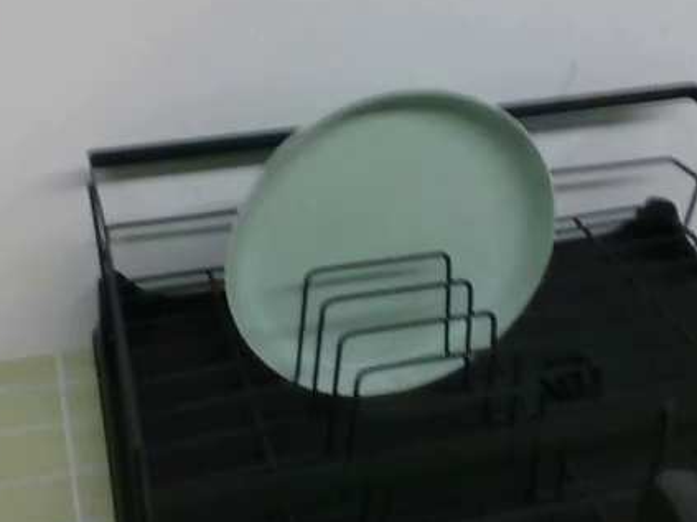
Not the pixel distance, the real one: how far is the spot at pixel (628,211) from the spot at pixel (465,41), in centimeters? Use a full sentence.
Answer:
Going straight from the spot at pixel (628,211) to the spot at pixel (465,41) covers 21.4 centimeters.
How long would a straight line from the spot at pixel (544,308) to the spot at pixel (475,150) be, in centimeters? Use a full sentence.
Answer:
The vector from the spot at pixel (544,308) to the spot at pixel (475,150) has a length of 17.3 centimeters.
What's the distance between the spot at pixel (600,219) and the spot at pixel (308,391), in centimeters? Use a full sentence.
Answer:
The direct distance between the spot at pixel (600,219) and the spot at pixel (308,391) works out to 28.5 centimeters.
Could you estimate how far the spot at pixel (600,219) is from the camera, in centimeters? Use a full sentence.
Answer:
The z-distance from the camera to the spot at pixel (600,219) is 76.3 centimeters.
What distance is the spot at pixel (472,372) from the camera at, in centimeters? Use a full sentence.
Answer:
The estimated depth of the spot at pixel (472,372) from the camera is 63.9 centimeters.
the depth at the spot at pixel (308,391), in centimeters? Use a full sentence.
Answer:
Relative to the camera, the spot at pixel (308,391) sits at a depth of 61.6 centimeters.
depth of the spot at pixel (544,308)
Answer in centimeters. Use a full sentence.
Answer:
Measured from the camera, the spot at pixel (544,308) is 70.7 centimeters away.
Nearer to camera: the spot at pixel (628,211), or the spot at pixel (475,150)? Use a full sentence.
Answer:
Of the spot at pixel (628,211) and the spot at pixel (475,150), the lower depth value goes to the spot at pixel (475,150).
